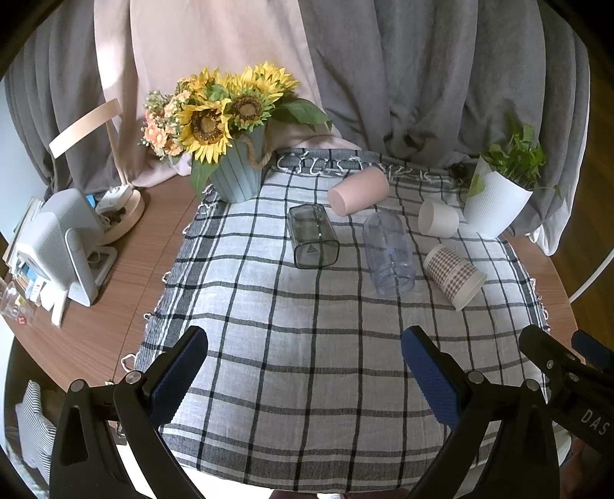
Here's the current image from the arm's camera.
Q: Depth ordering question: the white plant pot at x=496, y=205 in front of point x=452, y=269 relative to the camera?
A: Nope
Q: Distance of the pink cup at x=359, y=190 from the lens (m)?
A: Around 0.405 metres
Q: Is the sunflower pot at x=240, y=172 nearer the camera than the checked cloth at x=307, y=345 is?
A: Nope
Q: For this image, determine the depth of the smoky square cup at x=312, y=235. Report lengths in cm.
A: Around 32.7 centimetres
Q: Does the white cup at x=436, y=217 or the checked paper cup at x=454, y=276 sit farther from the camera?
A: The white cup
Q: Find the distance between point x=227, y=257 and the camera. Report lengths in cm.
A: Around 37.3 centimetres
